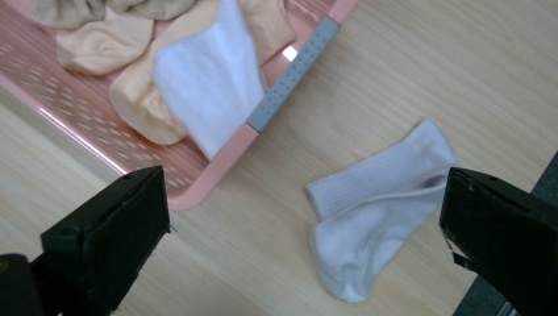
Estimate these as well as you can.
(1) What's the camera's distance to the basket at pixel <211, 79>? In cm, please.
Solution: The camera is separated from the basket at pixel <211, 79> by 20.9 centimetres.
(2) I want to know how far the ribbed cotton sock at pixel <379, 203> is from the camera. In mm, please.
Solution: The estimated depth of the ribbed cotton sock at pixel <379, 203> from the camera is 212 millimetres.
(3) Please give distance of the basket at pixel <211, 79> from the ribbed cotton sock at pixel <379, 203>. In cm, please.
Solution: The basket at pixel <211, 79> and the ribbed cotton sock at pixel <379, 203> sit about 15.4 centimetres from each other.
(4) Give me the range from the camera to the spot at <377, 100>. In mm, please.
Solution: From the lens, the spot at <377, 100> is about 248 millimetres away.
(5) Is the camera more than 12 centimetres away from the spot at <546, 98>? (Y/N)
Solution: Y
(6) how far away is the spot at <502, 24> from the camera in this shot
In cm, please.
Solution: The estimated depth of the spot at <502, 24> from the camera is 25.4 centimetres.
